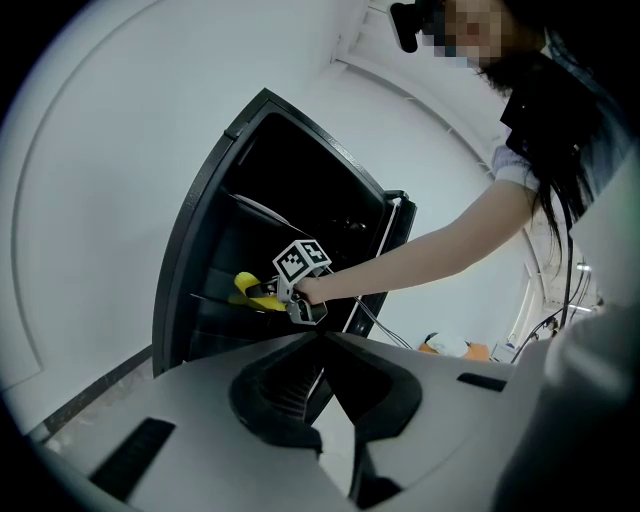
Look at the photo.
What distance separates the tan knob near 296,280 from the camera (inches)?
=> I can't spot any tan knob.
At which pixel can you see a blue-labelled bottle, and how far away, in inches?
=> This photo doesn't show any blue-labelled bottle.
